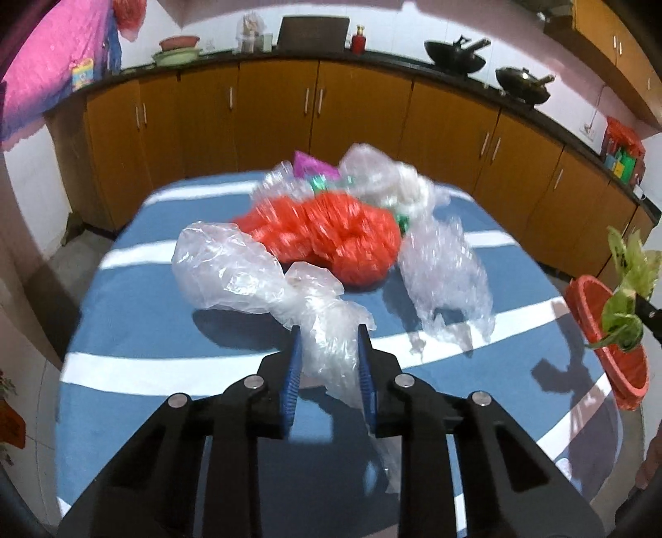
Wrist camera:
Query: Let me know the depth of the point at (527, 315). Tell me briefly.
Result: Roughly 21.6 centimeters from the viewpoint.
Query: What's the range from the camera to the point at (224, 129)? Answer in a sentence.
Result: That's 105.1 centimeters.
Query: From where the camera stands, is the point at (346, 395) or the point at (352, 255) closer? Answer in a sentence.
Result: The point at (346, 395) is the nearer one.
Query: As seen in the photo, which lies farther from the camera: the point at (269, 350) or the point at (418, 65)? Answer in a sentence.
Result: It would be the point at (418, 65).
Query: Please determine how far apart the point at (346, 395) and the point at (254, 90) are. Answer in a sentence.
Result: It's about 121.7 centimeters.
Query: Distance of the point at (254, 90) from the lens? Answer in a sentence.
Result: That's 90.1 centimeters.
Query: If you stretched a string from the point at (269, 350) straight to the point at (224, 129), how long would it be? Answer in a sentence.
Result: I get 125.4 centimeters.
